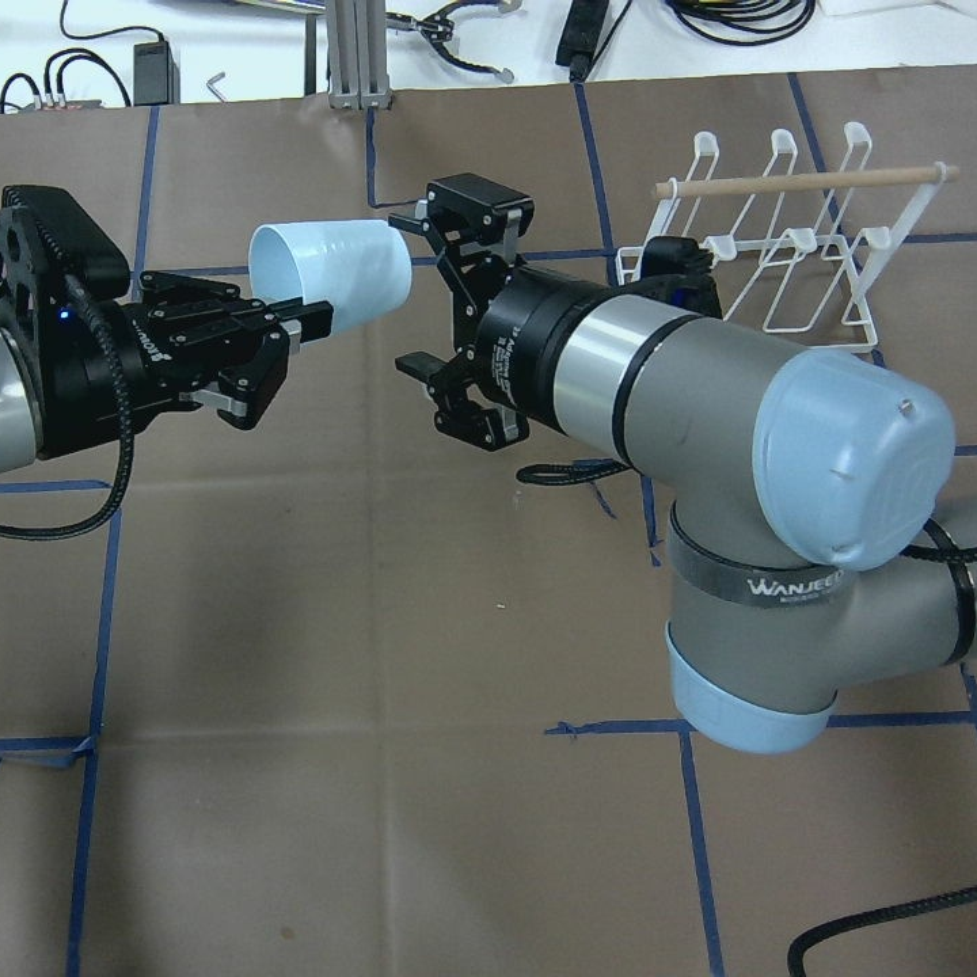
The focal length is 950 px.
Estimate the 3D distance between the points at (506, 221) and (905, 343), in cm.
61.8
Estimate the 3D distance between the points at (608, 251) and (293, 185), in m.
0.344
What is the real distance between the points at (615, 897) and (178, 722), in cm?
37.4
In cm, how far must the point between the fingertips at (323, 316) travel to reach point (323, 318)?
1.5
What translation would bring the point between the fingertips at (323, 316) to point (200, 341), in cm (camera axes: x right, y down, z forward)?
-6.3, 2.5, -6.7
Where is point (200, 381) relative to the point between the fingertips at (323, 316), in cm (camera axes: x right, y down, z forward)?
-6.1, 4.7, -7.7
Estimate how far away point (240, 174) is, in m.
1.042
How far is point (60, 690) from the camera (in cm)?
81.5
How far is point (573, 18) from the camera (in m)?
1.209
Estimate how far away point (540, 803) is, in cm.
75.8
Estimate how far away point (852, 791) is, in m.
0.748
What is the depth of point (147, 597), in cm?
84.6
